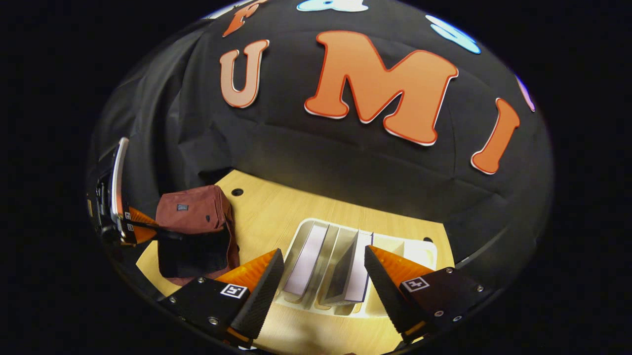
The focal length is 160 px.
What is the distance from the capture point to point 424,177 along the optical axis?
1.482 ft

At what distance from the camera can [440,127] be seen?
1.068ft

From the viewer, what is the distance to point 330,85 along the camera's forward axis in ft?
1.115

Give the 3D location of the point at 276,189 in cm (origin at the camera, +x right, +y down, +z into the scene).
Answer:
(-17.7, 3.6, 65.3)

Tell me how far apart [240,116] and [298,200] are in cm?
42.8

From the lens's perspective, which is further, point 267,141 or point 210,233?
point 267,141

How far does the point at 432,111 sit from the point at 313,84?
334 millimetres

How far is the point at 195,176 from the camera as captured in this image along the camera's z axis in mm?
530

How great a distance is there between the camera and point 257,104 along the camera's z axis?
420 mm

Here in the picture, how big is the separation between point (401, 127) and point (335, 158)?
0.763 ft

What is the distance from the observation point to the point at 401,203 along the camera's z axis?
564mm

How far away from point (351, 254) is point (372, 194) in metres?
0.347

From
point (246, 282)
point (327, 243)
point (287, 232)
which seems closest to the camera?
point (246, 282)

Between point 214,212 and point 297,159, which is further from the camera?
point 297,159

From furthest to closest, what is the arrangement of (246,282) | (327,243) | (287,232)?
(287,232) → (327,243) → (246,282)

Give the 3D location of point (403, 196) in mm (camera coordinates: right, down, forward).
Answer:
(322, 66, 537)

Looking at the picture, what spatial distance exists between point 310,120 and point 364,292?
0.473 m

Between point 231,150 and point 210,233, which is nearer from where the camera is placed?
point 210,233

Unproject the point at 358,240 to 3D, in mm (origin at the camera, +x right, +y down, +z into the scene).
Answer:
(75, 125, 272)

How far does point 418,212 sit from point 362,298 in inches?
21.79

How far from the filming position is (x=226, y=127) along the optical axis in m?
0.519

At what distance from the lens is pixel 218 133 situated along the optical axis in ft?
1.798

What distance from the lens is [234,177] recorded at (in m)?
0.670
